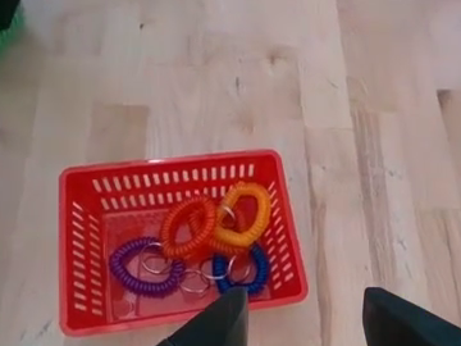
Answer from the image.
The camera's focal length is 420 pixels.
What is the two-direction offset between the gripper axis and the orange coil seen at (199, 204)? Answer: Left: 6.6 centimeters, down: 3.7 centimeters.
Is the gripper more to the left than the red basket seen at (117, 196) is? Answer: No.
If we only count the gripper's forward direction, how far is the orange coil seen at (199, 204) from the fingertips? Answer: ~21.2 centimeters.
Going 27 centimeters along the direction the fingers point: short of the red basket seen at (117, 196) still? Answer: No.
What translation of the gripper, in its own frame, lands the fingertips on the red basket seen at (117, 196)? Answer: Left: 12.5 centimeters, down: 2.8 centimeters, forward: 20.3 centimeters.
